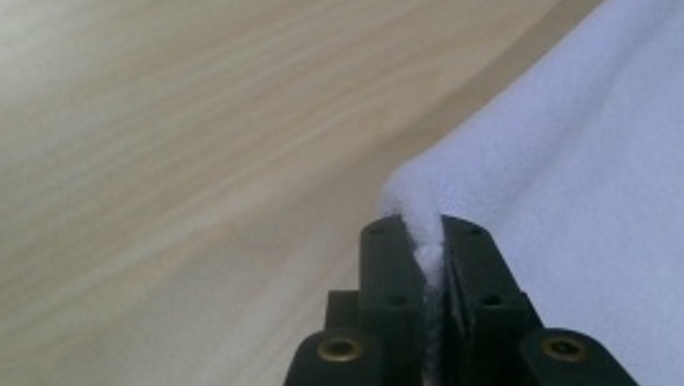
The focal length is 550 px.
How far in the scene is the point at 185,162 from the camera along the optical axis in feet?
0.582

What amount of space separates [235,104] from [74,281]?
8.2cm

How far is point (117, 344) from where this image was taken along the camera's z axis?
139mm

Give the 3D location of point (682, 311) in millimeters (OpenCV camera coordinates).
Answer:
(114, 40, 175)

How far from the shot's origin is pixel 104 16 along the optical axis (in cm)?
20.8

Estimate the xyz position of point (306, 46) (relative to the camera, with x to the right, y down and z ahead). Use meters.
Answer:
(-0.014, -0.059, 0.226)

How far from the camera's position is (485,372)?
0.076 meters

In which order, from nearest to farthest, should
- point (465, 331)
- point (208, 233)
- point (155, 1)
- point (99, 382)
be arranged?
point (465, 331), point (99, 382), point (208, 233), point (155, 1)

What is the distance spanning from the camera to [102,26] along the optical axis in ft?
0.671

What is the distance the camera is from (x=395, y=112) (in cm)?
21.7

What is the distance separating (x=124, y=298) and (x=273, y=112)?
0.279ft

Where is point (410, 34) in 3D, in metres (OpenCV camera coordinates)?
(0.031, -0.071, 0.249)

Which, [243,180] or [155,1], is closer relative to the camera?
[243,180]

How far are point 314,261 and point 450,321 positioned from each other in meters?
0.084

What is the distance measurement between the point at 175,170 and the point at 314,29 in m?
0.094

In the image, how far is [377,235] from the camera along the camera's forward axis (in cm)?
10.3

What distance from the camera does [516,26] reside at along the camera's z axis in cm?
27.7

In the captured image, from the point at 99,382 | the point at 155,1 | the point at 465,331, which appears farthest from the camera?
the point at 155,1

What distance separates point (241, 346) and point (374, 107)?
0.109 m

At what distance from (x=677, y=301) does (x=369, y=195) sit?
0.361ft

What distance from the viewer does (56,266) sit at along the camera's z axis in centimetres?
14.7

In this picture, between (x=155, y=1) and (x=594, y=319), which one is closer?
(x=594, y=319)

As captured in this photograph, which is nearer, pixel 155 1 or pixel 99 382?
pixel 99 382
